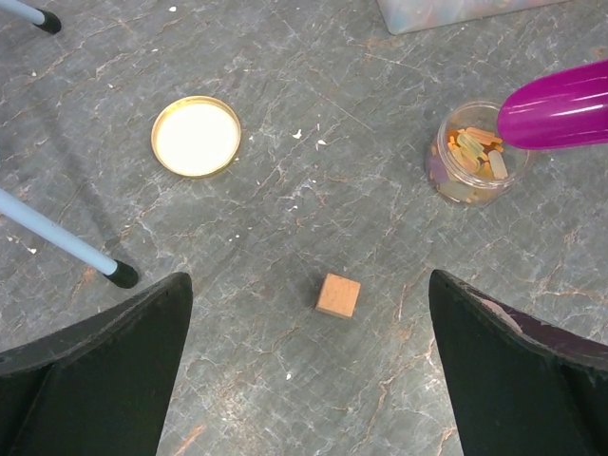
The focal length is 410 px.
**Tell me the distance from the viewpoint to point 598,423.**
60 mm

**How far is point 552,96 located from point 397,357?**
245 mm

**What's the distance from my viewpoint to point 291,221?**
388 mm

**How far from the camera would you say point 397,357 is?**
357 mm

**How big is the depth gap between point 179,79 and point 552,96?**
119 mm

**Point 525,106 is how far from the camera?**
324 mm

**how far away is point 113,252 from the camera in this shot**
377 mm

